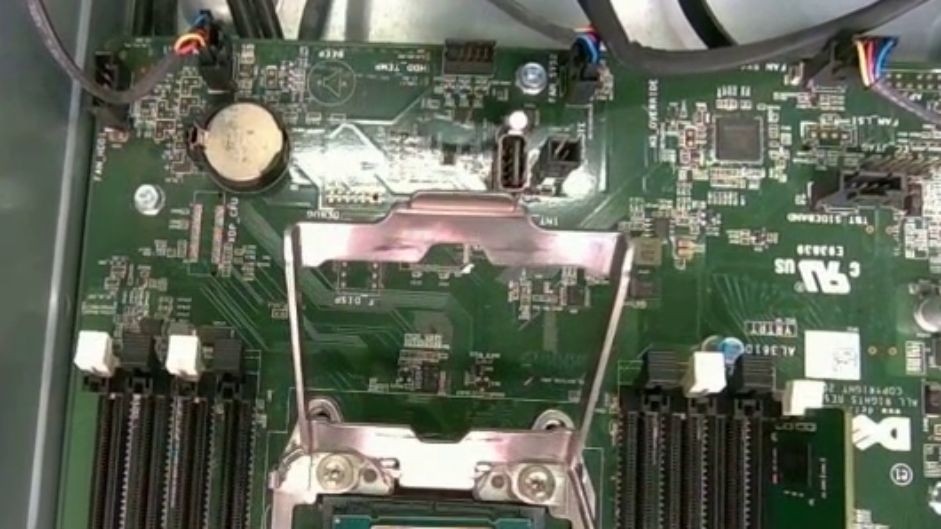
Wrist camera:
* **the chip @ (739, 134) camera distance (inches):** 6.8
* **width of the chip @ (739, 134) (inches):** 0.5
